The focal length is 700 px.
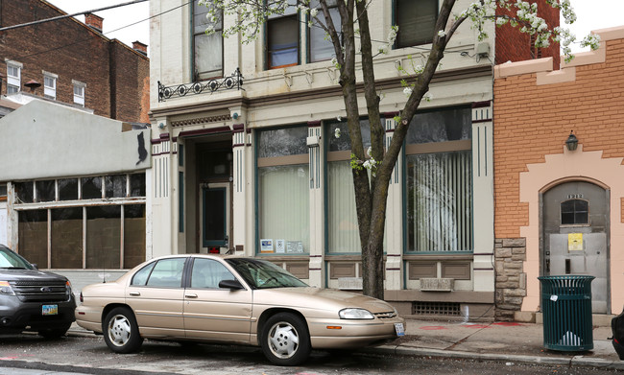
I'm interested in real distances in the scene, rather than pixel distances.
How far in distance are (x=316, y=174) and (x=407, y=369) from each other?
21.7 feet

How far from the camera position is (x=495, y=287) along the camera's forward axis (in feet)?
41.8

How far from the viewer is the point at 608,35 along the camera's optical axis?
1211 centimetres

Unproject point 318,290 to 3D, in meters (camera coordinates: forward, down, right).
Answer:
(9.57, 1.41, 0.09)

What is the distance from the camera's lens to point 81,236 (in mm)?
18156

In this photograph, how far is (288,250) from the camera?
15266 mm

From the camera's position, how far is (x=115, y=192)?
17.6 m

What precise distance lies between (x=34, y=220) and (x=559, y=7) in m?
14.7

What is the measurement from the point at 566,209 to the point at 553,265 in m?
1.02

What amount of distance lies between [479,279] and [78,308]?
7012 mm

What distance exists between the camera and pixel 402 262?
44.9 ft

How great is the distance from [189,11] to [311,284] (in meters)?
7.21

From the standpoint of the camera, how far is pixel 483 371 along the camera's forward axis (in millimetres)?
8562

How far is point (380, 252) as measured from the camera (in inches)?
420

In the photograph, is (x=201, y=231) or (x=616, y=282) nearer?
(x=616, y=282)

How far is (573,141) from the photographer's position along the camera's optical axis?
12.1m

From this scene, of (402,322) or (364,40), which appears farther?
(364,40)

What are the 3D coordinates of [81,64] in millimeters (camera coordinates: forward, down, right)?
(30641, -5414, -10173)

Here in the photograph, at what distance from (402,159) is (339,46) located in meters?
3.64

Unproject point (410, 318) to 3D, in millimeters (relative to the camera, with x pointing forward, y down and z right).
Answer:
(13398, 2534, 1896)

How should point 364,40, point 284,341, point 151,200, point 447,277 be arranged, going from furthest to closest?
point 151,200 → point 447,277 → point 364,40 → point 284,341

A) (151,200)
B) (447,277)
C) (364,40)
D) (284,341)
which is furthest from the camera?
(151,200)

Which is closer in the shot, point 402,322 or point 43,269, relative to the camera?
point 402,322
